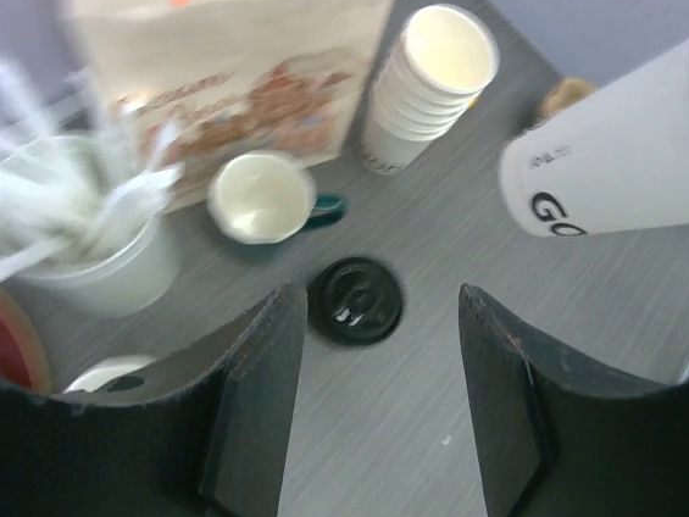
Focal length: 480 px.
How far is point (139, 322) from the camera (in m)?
0.45
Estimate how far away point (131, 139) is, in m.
0.34
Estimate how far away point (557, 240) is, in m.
0.62
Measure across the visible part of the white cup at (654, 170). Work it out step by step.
Real size ≈ 6.9 cm
Opposite edges: (604, 88), (686, 223)
Apparent size = √((686 − 604)² + (223 − 88)²) = 158 px
